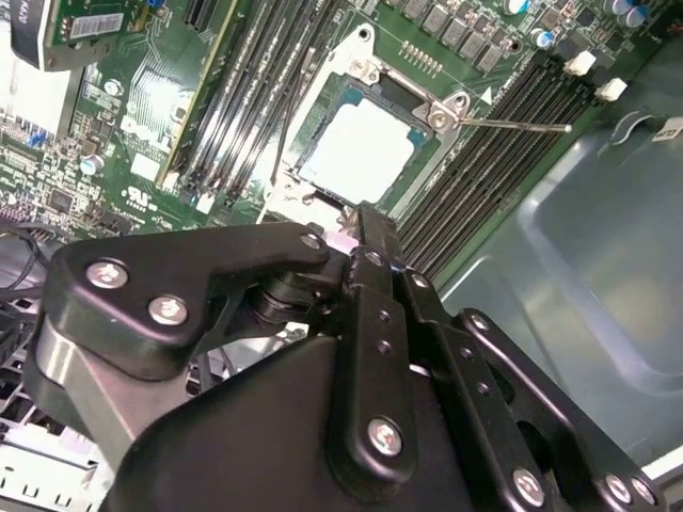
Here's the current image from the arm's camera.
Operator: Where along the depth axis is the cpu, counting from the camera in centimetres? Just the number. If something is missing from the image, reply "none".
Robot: 21.6
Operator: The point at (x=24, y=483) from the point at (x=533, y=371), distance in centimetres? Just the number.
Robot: 30.0
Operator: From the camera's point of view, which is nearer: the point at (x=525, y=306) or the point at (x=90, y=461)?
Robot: point at (x=525, y=306)
